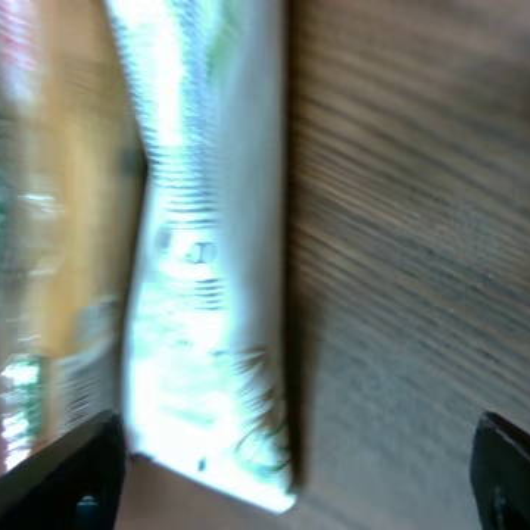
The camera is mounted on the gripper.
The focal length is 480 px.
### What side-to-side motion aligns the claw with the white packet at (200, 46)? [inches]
From here, 0.9 in to the left.

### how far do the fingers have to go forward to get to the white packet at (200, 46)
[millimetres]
Looks like 48 mm.

